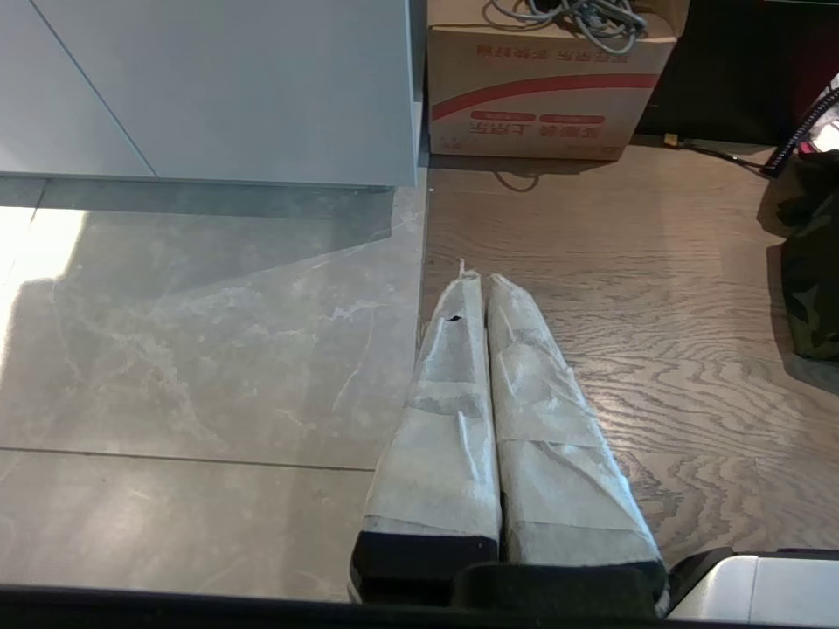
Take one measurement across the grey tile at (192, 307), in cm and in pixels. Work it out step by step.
Actual size ≈ 59.2 cm
Opposite edges: (6, 297), (415, 321)
Size in pixels = √((415 - 6)² + (321 - 297)²) = 410 px
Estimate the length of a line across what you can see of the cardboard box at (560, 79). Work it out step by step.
Actual size ≈ 30.3 cm
Opposite edges: (429, 79), (656, 79)
Size in pixels = 656 - 429 = 227 px
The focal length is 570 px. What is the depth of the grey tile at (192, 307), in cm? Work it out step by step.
Depth = focal length · actual size / size in pixels = 570 · 59.2 / 410 = 82.3 cm
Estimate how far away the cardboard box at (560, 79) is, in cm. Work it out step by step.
Depth = focal length · actual size / size in pixels = 570 · 30.3 / 227 = 76.1 cm
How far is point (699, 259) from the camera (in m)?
0.83
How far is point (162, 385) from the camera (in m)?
0.76
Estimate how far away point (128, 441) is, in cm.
72.8
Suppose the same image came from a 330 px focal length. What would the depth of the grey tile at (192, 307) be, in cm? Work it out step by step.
Depth = focal length · actual size / size in pixels = 330 · 59.2 / 410 = 47.6 cm
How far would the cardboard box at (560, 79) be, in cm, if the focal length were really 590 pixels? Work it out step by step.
Depth = focal length · actual size / size in pixels = 590 · 30.3 / 227 = 78.8 cm
